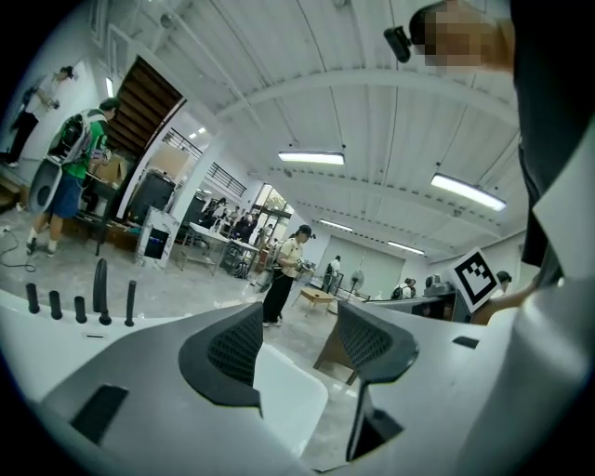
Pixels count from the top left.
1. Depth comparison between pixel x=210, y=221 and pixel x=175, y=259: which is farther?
pixel x=210, y=221
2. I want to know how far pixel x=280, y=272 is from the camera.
1.83 m
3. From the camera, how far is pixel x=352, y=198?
3.30 m
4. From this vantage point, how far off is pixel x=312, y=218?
4.64 m
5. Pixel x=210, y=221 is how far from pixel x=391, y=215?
4.60 m
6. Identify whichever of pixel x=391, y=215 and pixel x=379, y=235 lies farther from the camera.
pixel x=379, y=235
